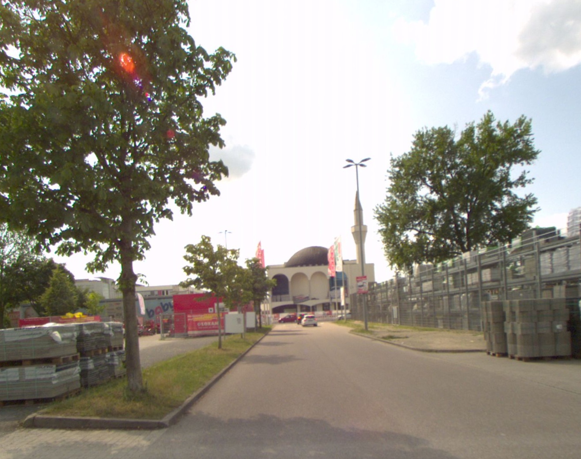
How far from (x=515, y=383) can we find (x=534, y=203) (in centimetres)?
4300

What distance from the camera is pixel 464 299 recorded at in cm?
2258

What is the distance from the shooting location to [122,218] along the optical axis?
703 centimetres

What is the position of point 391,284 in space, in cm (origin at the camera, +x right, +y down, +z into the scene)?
(952, 535, 3804)

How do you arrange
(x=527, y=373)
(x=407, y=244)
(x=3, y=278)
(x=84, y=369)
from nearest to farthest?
(x=84, y=369) < (x=527, y=373) < (x=407, y=244) < (x=3, y=278)

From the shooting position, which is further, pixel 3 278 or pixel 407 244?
pixel 3 278

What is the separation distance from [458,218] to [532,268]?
116ft

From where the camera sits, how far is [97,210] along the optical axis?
5.51 metres

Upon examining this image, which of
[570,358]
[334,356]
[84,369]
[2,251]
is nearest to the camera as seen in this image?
[84,369]

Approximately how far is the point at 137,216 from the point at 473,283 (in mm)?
20495

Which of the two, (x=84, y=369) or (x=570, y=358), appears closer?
(x=84, y=369)

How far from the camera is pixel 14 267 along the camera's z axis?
55.8m

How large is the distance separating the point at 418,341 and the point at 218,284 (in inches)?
388

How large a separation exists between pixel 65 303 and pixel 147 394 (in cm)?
3290

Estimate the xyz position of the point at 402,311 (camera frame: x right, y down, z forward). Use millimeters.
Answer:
(9658, 7129, 34251)

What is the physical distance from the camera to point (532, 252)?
17169 millimetres

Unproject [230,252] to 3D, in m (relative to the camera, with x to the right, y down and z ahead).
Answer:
(-2.48, 1.05, 16.83)

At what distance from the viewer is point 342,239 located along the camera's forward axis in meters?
54.4

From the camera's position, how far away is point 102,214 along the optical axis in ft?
21.6

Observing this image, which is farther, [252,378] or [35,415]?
[252,378]

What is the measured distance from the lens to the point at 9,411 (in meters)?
6.74

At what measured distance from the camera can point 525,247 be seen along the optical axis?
17901mm

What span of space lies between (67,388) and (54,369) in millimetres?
611
